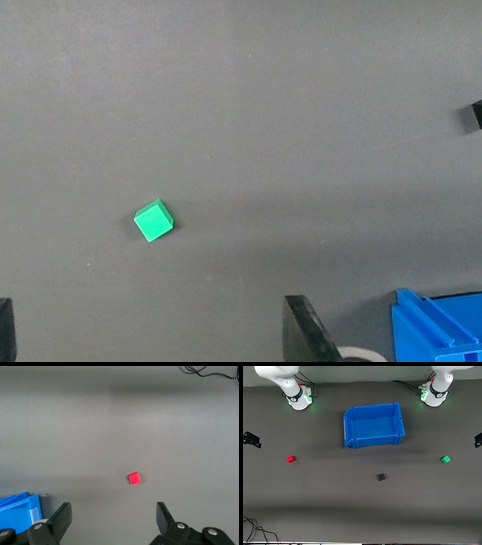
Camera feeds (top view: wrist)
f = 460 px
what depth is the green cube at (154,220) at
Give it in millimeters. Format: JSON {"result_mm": 569}
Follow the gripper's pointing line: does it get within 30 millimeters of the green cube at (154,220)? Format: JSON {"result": false}
